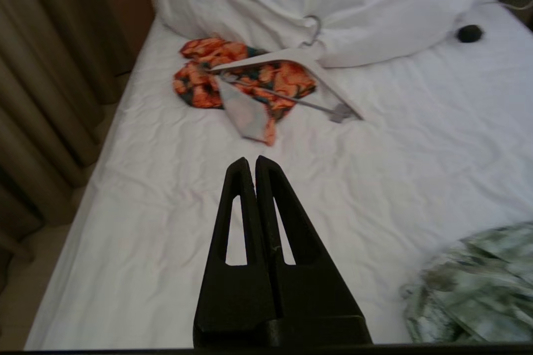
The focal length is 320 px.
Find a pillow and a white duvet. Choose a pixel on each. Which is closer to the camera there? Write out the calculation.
Pillow: at (352, 32), depth ≈ 82.9 cm
White duvet: at (412, 177), depth ≈ 64.5 cm
Comparison: 64.5 < 82.9
Closer: white duvet
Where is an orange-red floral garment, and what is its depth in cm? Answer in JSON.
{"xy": [282, 77], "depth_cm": 87.7}
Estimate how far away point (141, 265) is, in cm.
61.3
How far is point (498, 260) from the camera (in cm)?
47.7
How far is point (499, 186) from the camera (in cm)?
59.5
